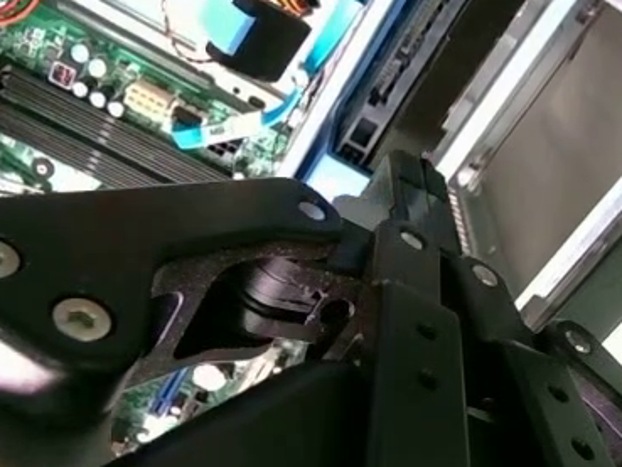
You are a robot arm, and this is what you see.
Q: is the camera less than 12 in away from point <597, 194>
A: Yes.
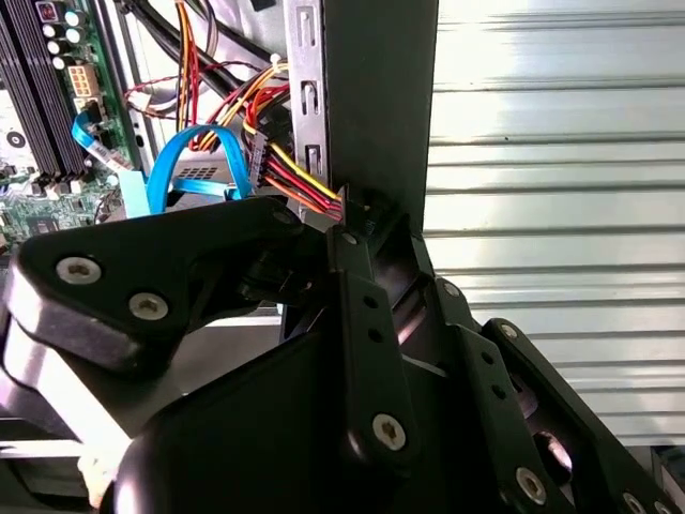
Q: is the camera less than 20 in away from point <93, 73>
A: Yes.
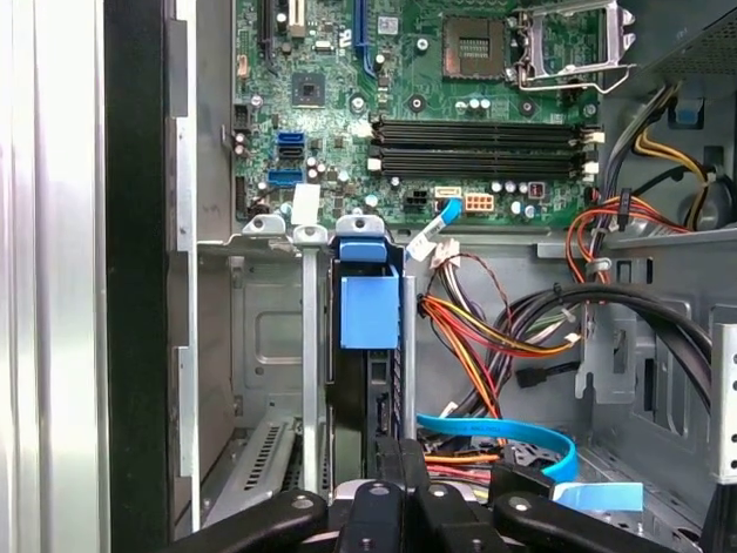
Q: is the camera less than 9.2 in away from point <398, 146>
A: No.
